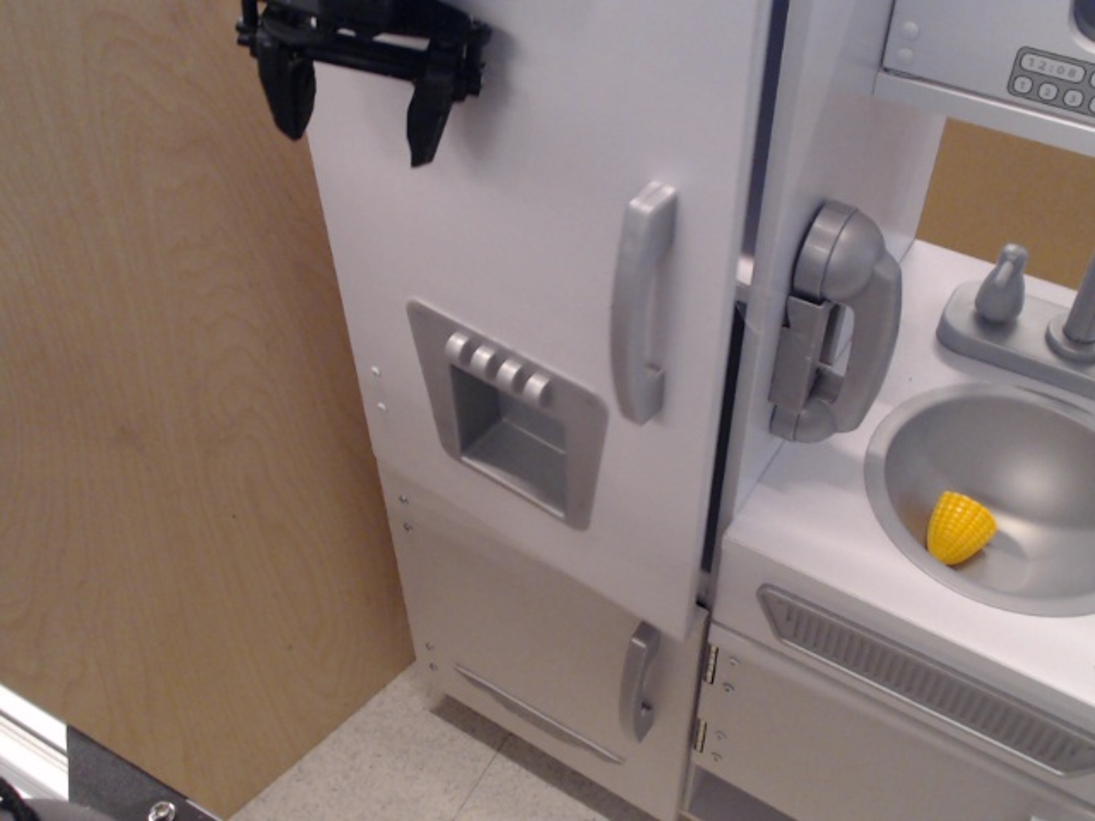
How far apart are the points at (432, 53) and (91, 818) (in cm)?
30.0
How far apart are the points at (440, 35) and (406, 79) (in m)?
0.030
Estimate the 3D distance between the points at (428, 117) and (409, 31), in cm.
3.7
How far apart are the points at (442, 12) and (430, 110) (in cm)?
3.8
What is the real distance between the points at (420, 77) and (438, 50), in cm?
1.4
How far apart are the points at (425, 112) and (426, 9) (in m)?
0.040
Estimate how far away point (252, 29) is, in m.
0.425
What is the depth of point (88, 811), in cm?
25.7
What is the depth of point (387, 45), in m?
0.429
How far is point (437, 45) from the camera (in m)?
0.422
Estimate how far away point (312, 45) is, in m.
0.426
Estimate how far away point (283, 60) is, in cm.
42.3
